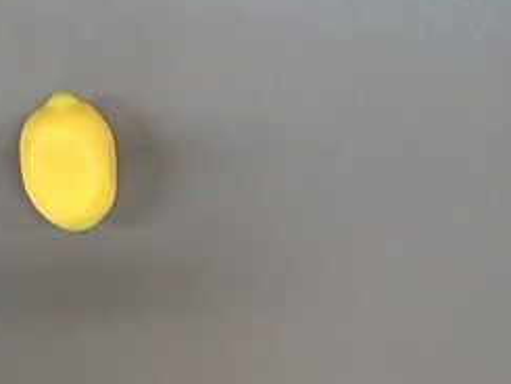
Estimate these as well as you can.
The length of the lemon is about 9 cm.
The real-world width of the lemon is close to 6 cm.
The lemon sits 51 cm from the camera.
